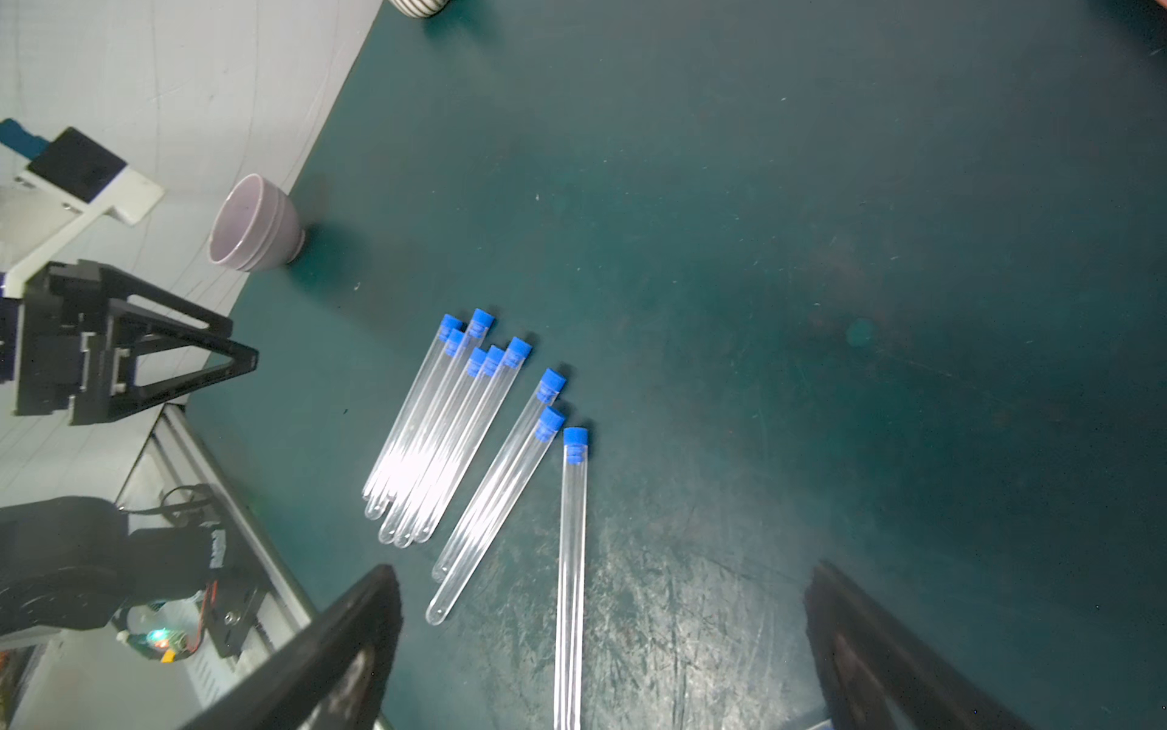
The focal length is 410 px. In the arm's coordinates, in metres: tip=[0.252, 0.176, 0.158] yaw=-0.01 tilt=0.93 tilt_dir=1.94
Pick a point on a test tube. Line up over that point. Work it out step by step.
Test tube: pixel (537, 442)
Spot straight below the gripper: (720, 556)
Error right in the image ~ -0.118 m
Error up in the image ~ 0.065 m
Image right, in the arm's axes = (cos(yaw), sin(yaw)) = (cos(-0.01), sin(-0.01)) = (1.000, -0.010)
Image up, in the arm's axes = (-sin(yaw), cos(yaw)) = (0.010, 1.000)
Move = error right * image right + error up * image up = -0.118 * (1.000, -0.010) + 0.065 * (0.010, 1.000) = (-0.117, 0.066) m
New position = tip + move = (0.252, 0.176) + (-0.117, 0.066) = (0.135, 0.242) m
Distance to move = sqrt((-0.117)**2 + 0.066**2) = 0.134 m
Lined up already (within 0.02 m)? 0.134 >= 0.02, so no
